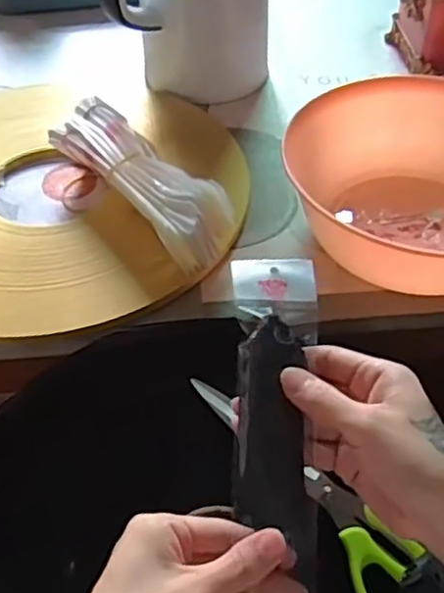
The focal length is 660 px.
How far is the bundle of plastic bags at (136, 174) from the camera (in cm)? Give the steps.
Edge pixels: (75, 107), (226, 251)
True size ≈ 19.0 cm
Apparent size = √((226 − 75)² + (251 − 107)²) = 209 px
Depth = focal length × true size ÷ apparent size = 660 × 19.0 ÷ 209 = 60.0 cm
